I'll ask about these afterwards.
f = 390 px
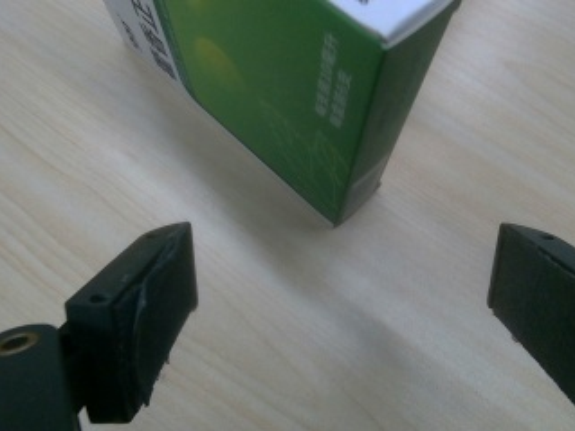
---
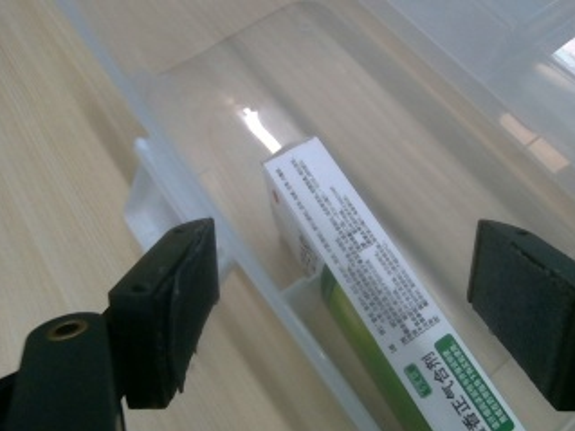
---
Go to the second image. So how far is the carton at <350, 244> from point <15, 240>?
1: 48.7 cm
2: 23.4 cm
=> 2
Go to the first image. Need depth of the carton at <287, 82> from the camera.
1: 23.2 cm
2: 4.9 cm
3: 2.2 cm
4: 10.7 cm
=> 4
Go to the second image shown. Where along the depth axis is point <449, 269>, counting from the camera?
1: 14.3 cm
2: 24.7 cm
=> 2
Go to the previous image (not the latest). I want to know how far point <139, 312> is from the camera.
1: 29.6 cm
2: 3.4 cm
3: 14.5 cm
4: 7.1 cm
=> 4
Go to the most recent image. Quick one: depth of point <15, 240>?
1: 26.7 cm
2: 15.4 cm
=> 1
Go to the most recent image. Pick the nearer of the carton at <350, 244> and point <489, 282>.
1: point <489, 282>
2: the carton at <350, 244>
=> 1
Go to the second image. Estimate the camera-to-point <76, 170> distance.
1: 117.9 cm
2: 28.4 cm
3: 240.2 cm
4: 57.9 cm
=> 2
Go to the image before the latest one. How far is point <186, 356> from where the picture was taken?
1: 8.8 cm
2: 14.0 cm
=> 2
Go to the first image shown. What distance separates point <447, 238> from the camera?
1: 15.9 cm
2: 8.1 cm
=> 1
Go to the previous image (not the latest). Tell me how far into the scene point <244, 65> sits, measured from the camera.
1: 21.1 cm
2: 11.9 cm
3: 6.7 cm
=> 2
